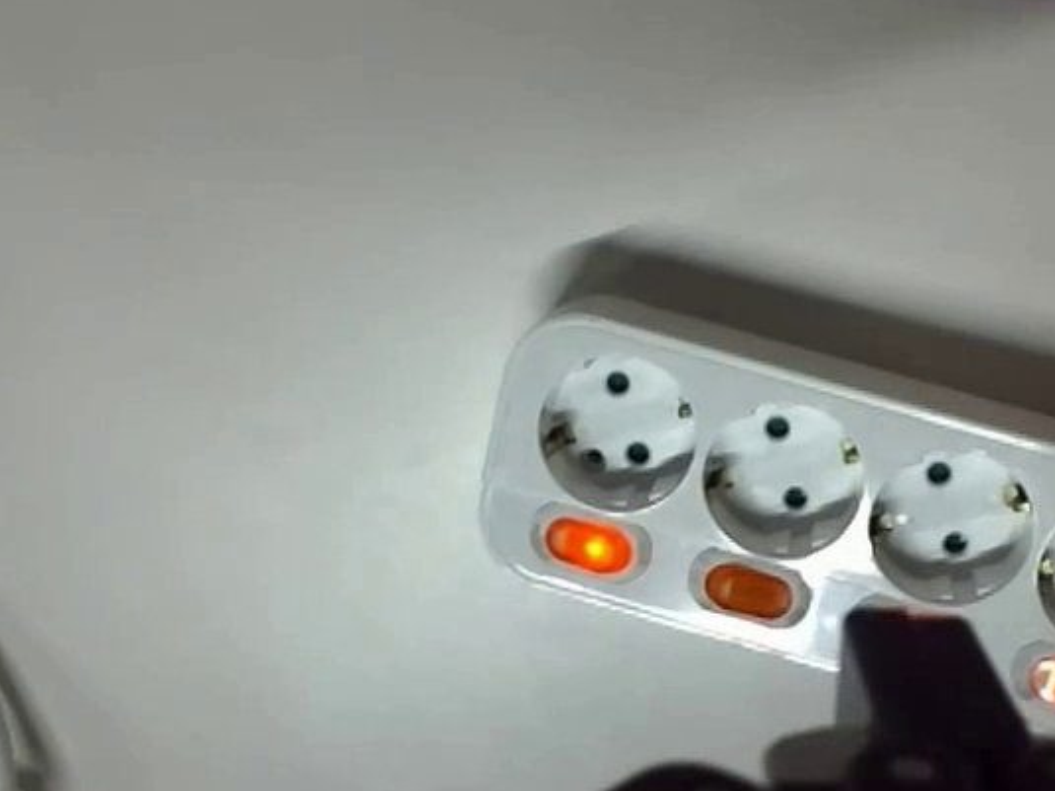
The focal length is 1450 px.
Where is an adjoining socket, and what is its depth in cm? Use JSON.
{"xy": [616, 411], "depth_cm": 36.5}
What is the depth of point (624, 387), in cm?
36.3
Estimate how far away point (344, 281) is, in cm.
38.5
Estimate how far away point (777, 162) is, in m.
0.364
